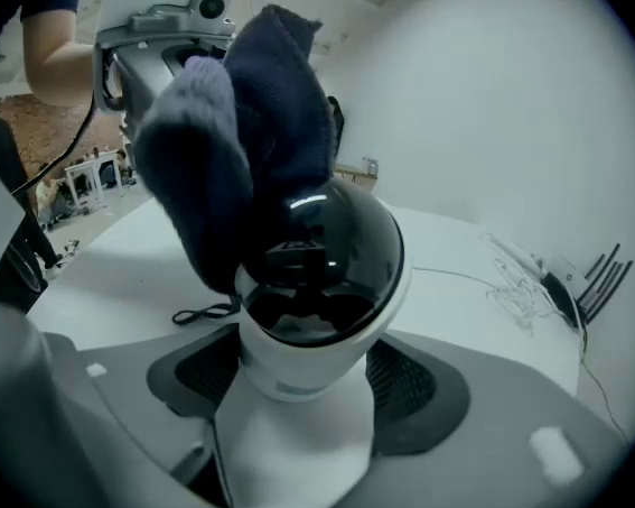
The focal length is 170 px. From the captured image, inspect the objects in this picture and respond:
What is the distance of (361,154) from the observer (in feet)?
5.047

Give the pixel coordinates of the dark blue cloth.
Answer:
(249, 134)

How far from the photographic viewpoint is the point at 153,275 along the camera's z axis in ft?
0.425

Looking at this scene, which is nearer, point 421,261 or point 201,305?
point 201,305

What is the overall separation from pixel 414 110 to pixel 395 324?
1.382 meters

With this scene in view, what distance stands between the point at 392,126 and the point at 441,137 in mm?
513

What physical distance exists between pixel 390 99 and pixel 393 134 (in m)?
0.341

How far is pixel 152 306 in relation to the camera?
0.105m

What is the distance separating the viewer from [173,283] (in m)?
0.131

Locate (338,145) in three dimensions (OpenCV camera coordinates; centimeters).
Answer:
(30.0, -142.7, 198.8)

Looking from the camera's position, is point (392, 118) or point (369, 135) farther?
point (369, 135)

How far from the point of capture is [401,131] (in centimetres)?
101.3

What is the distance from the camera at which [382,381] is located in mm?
69

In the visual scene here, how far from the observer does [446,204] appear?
2.561ft

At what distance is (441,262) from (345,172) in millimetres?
1274

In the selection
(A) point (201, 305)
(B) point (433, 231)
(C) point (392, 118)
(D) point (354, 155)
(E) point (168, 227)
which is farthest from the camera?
(D) point (354, 155)

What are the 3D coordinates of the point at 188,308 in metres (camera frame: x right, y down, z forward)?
(-0.108, 0.048, 0.118)

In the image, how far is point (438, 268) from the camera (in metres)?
0.242
